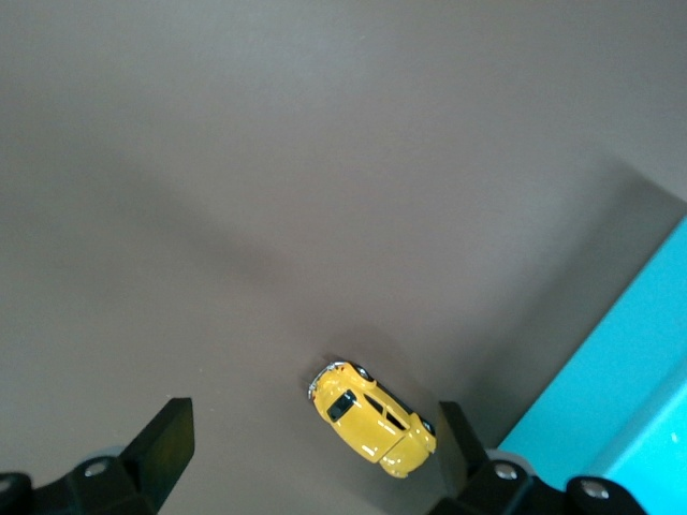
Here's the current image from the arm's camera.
**Question:** how far between the yellow beetle car at column 371, row 417 and the surface at column 428, row 282
I need it in centimetres. Roughly is fine. Leave out the unit.
**Answer:** 11

**Question:** Compute the depth of the yellow beetle car at column 371, row 417 in camera coordinates. I need it in centimetres. Roughly is fine. Leave out the unit.
**Answer:** 30

**Question:** Please give distance of the surface at column 198, row 104 from the surface at column 493, row 472. I need it in centimetres. Roughly is fine. Leave out the unit.
**Answer:** 29

